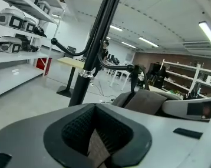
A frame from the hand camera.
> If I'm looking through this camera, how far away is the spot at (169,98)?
The camera is 0.18 metres from the spot at (169,98).
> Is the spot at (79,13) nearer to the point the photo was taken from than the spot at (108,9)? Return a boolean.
false
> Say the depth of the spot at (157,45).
The camera is 4.02 metres from the spot at (157,45).
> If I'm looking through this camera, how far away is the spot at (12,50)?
That's 0.85 metres.
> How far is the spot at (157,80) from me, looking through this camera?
The spot at (157,80) sits about 4.16 metres away.
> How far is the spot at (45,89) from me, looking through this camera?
1.59 metres, roughly.
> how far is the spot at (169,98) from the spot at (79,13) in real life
~5.15 metres
